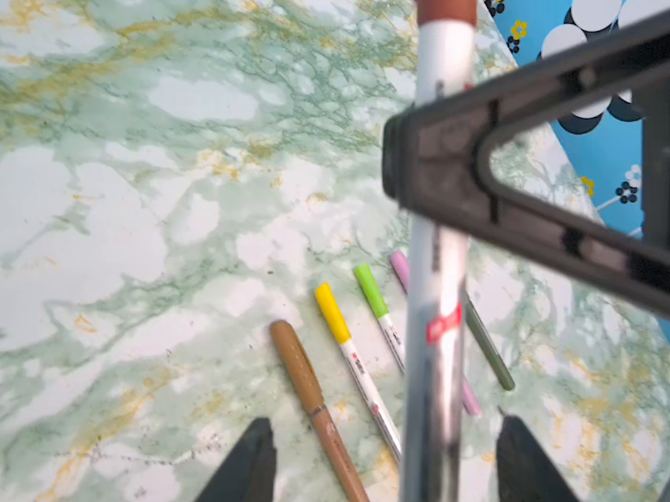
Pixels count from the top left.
Query: What distance is the spot at (x=126, y=407) from the camera at (cm)?
Result: The spot at (x=126, y=407) has a depth from the camera of 28.1cm.
Query: What distance is the spot at (x=337, y=216) from the camera at (cm)?
Result: The spot at (x=337, y=216) has a depth from the camera of 40.4cm.
Query: What distance is the spot at (x=442, y=316) from the camera at (cm)?
Result: The spot at (x=442, y=316) has a depth from the camera of 8.2cm.
Query: What distance is the spot at (x=335, y=162) from the camera at (cm)?
Result: The spot at (x=335, y=162) has a depth from the camera of 42.2cm.
Query: What distance is the spot at (x=548, y=446) from the camera at (cm)?
Result: The spot at (x=548, y=446) has a depth from the camera of 43.8cm.
Query: What distance is the spot at (x=127, y=60) from the camera at (cm)?
Result: The spot at (x=127, y=60) has a depth from the camera of 34.9cm.
